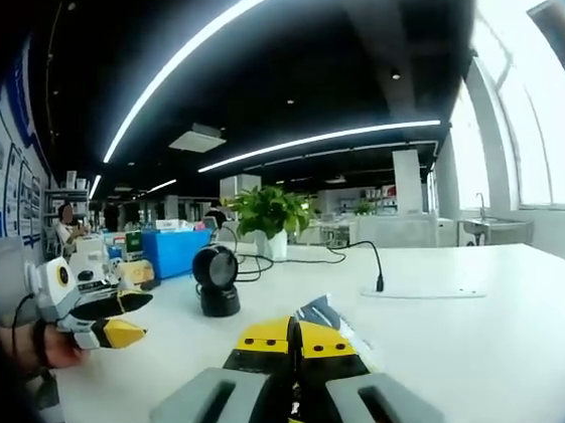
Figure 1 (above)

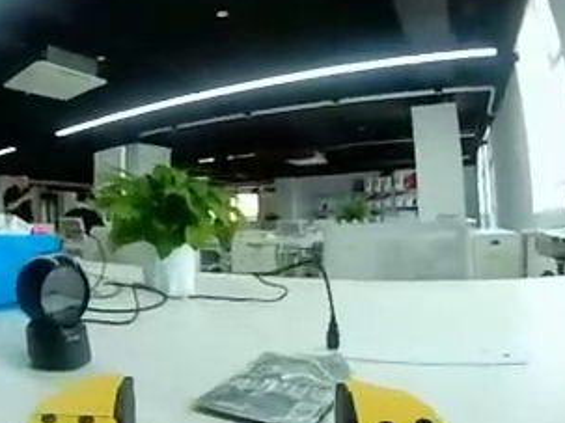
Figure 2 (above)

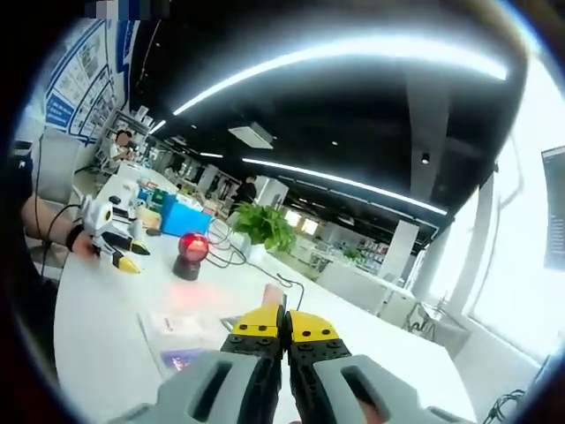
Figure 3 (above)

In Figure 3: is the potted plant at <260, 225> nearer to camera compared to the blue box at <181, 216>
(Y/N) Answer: N.
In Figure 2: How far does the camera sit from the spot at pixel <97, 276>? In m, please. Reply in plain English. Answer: I'd estimate 1.06 m.
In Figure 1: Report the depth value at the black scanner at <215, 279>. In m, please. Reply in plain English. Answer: 0.36 m from the camera.
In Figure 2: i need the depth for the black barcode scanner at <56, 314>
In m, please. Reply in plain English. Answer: Maybe 0.39 m.
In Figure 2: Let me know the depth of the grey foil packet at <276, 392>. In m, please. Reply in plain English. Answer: 0.35 m from the camera.
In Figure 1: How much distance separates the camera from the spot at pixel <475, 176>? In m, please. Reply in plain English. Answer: Roughly 2.04 m.
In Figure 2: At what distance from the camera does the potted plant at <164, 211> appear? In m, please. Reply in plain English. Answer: Depth: 0.88 m.
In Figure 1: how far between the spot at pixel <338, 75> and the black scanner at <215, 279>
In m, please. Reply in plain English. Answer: I'd say 2.88 m.
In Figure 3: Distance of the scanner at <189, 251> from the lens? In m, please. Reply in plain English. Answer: About 0.45 m from the camera.
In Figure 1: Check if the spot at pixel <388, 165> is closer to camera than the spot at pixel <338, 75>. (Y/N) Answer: N.
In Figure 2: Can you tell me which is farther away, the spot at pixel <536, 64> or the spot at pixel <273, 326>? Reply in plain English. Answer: The spot at pixel <536, 64> sits farther back.
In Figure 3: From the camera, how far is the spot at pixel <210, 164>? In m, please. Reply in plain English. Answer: Roughly 5.28 m from the viewpoint.
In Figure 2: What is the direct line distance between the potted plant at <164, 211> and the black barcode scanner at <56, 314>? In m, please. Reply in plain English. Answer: ~0.50 m
